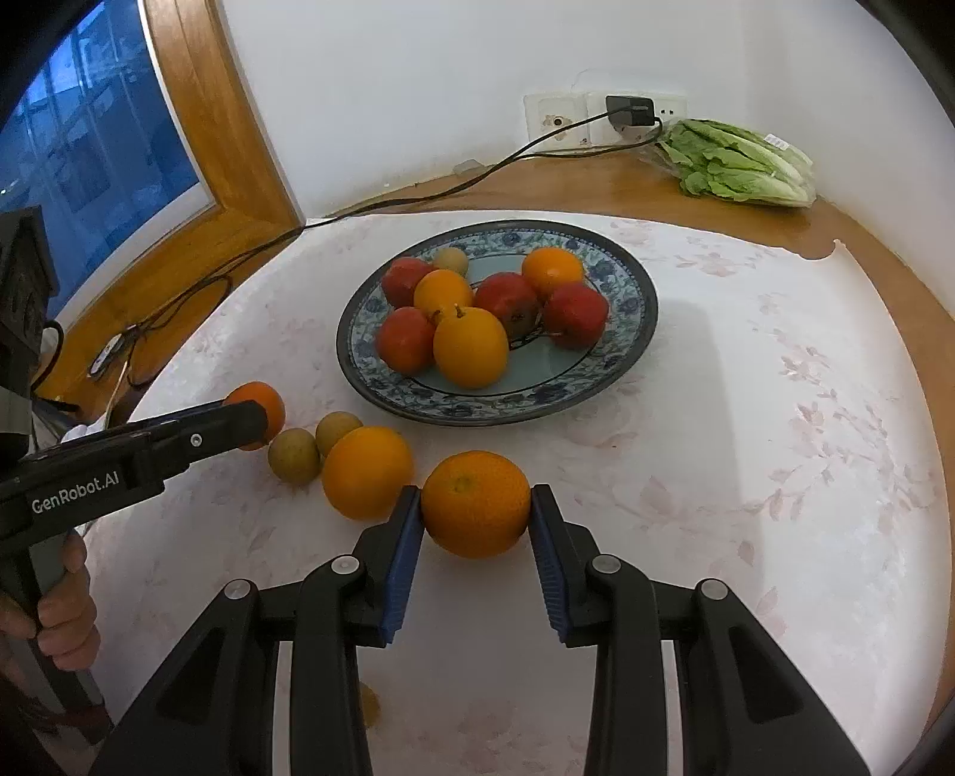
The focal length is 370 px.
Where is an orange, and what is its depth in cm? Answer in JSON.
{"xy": [476, 499], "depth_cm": 10.2}
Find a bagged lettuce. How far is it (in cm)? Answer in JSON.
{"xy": [721, 160], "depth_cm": 26.5}
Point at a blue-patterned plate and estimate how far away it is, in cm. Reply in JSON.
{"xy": [545, 378], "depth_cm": 16.5}
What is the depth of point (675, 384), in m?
0.154
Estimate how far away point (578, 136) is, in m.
0.400
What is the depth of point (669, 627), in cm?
6.3
